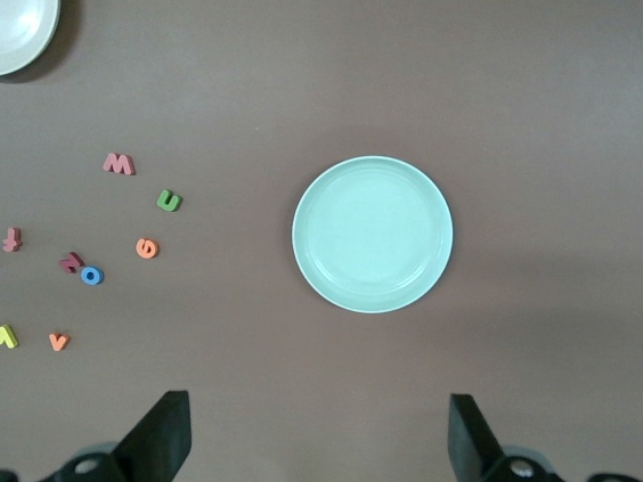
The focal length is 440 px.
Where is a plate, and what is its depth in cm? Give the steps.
Pixel: (371, 229)
Edge pixels: (292, 234), (452, 234)
Size in the image = 452 - 292 = 160 px
Real size ≈ 19.8 cm
Depth = focal length * real size / size in the image = 440 * 19.8 / 160 = 54.5 cm
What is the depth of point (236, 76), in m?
0.534
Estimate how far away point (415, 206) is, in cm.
55.6
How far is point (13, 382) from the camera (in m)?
0.632
